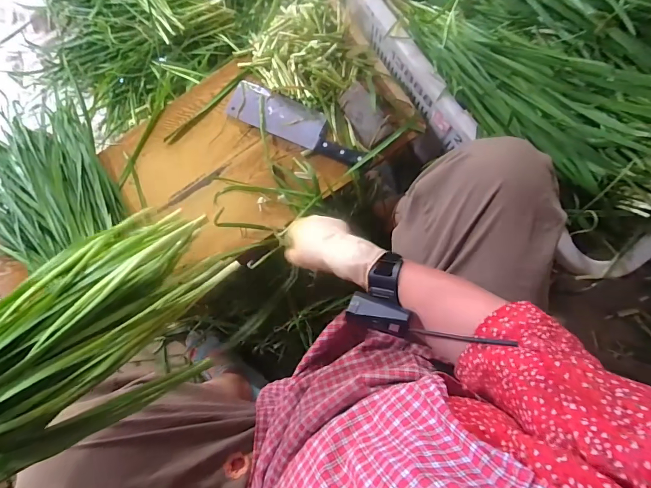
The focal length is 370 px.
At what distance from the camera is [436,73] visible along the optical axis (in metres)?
0.55

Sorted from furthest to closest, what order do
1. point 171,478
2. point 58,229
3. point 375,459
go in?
1. point 58,229
2. point 171,478
3. point 375,459

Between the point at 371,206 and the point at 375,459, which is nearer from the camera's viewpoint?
the point at 375,459

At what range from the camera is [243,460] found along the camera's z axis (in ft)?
1.54

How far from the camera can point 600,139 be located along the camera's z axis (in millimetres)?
491

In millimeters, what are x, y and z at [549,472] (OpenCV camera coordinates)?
(131, 134, 217)

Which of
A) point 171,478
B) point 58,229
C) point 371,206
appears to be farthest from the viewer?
point 371,206

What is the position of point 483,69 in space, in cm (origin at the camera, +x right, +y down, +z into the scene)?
(23.7, -26.2, 55.7)

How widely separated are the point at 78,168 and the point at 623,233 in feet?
2.89

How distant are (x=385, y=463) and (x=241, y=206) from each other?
497 mm

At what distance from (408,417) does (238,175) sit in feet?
1.66

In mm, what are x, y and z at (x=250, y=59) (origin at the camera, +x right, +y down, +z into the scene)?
(-137, -337, 674)

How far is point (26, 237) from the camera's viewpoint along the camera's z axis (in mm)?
632

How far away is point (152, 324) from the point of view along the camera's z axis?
1.141 ft

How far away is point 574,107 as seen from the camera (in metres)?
0.51

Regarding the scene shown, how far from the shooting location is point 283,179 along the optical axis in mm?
666

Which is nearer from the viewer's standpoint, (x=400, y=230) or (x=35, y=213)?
(x=400, y=230)

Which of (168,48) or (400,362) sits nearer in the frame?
(400,362)

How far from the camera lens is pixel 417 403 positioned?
0.31 m

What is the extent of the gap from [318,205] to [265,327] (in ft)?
1.18

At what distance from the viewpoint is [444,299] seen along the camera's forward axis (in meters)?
0.41

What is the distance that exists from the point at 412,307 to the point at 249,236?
345 mm

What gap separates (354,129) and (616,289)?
2.439 ft
